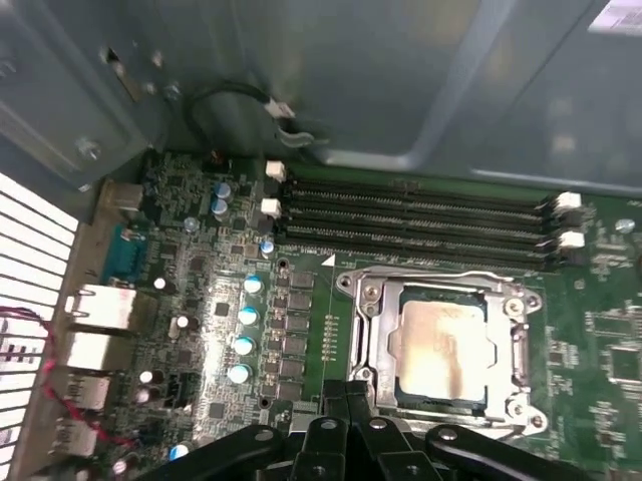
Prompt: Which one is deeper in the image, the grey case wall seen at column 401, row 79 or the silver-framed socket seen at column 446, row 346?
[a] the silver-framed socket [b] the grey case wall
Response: [a]

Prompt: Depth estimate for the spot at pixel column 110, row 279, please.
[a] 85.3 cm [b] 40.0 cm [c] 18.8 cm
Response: [c]

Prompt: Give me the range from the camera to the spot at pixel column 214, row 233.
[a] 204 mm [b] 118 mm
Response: [a]

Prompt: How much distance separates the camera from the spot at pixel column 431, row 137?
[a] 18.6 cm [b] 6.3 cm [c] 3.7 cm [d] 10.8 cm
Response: [a]

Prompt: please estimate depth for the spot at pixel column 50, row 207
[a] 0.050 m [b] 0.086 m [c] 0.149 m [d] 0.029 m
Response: [c]

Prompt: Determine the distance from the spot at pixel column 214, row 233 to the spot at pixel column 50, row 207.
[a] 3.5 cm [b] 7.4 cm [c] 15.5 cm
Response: [b]

